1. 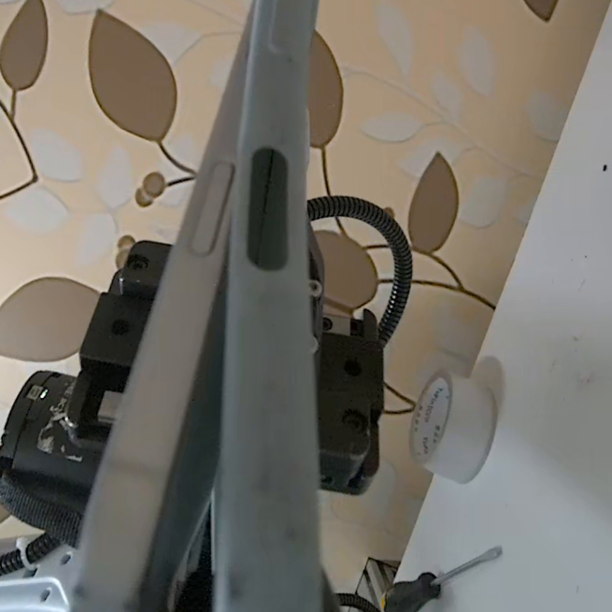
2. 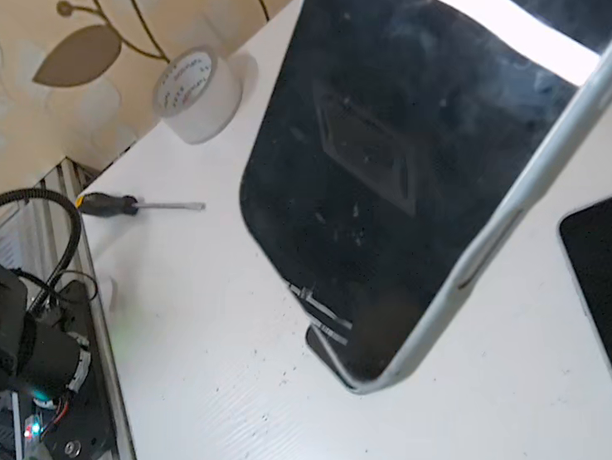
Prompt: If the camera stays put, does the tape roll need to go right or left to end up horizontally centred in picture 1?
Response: left

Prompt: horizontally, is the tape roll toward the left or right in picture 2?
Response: left

